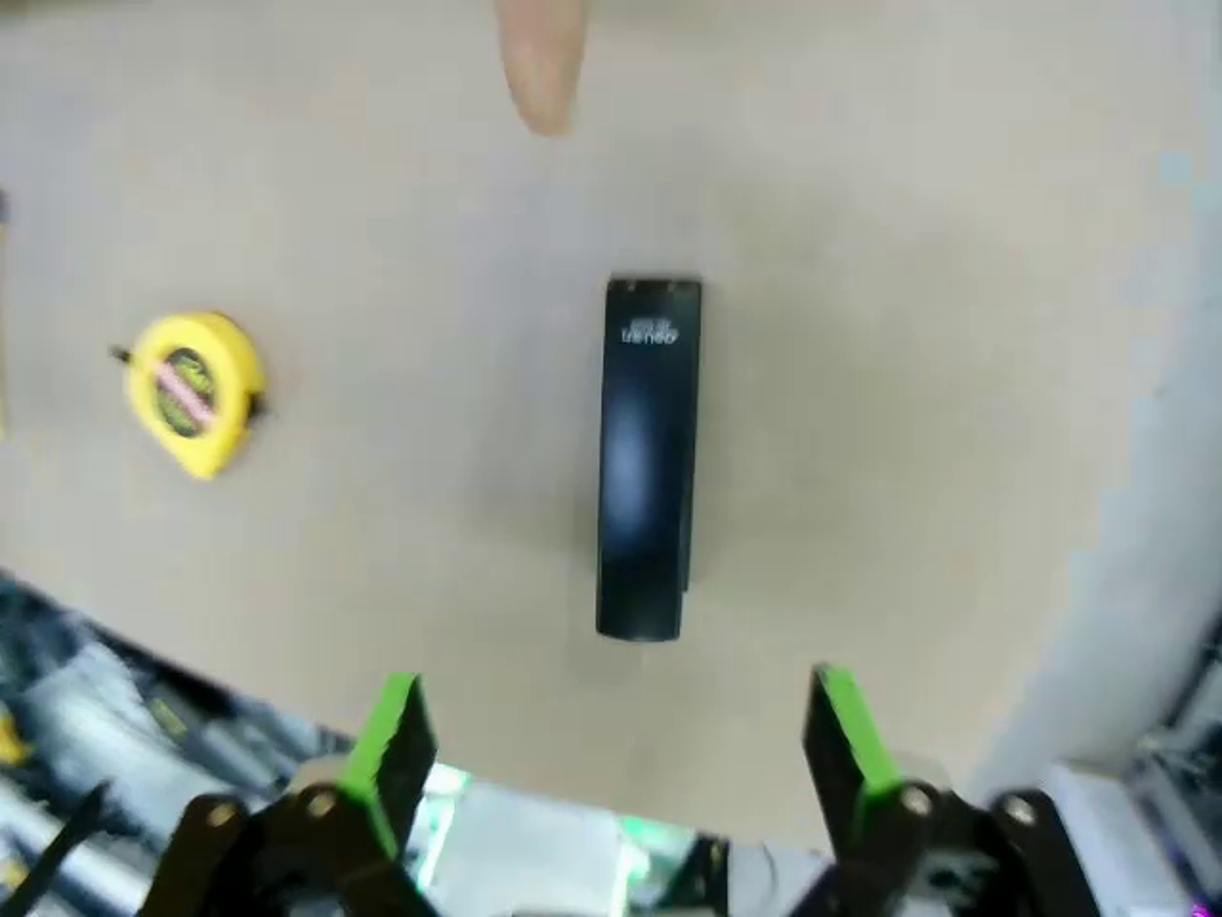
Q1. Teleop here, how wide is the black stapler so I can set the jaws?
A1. 2.8 cm.

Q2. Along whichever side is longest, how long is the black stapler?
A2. 11.3 cm.

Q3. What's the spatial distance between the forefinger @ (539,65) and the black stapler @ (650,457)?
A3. 14.1 cm.

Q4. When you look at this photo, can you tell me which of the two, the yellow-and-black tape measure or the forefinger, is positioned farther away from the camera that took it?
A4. The yellow-and-black tape measure.

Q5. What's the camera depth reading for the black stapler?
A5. 20.8 cm.

